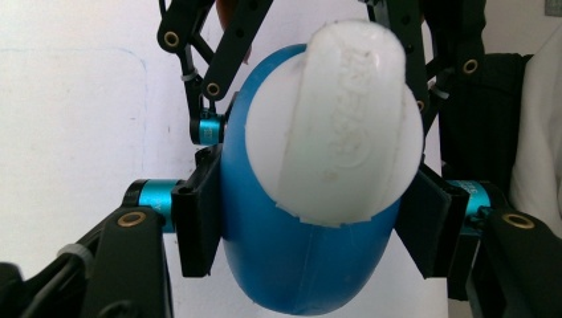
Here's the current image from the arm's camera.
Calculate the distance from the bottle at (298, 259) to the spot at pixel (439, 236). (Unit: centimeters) 4.0 cm or so.
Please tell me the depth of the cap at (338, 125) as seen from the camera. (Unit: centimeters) Maybe 6.0 cm.
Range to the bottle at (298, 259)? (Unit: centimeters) 8.2 cm or so.
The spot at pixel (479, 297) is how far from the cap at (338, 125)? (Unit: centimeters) approx 5.5 cm
